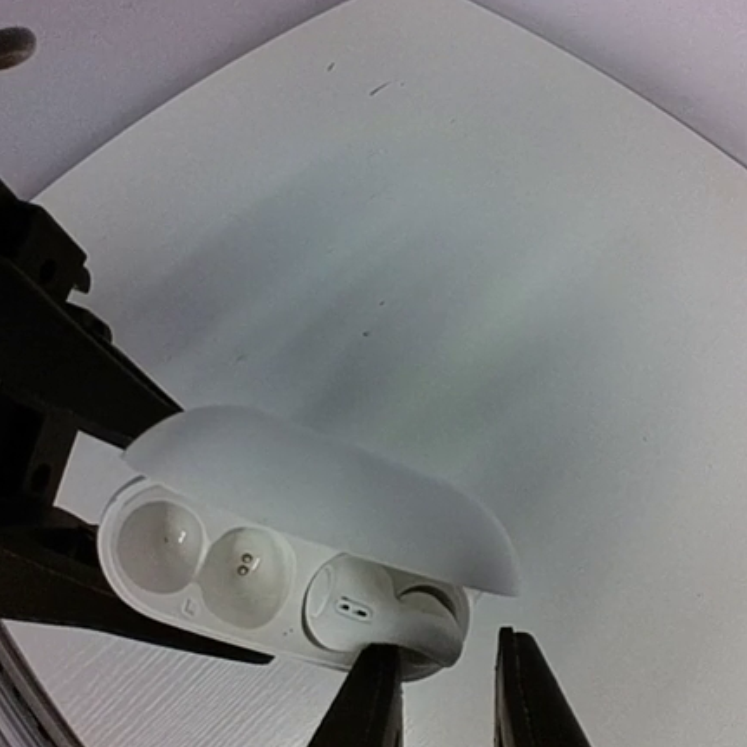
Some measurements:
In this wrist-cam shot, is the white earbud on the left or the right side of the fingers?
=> Left
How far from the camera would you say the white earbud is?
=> 8.6 cm
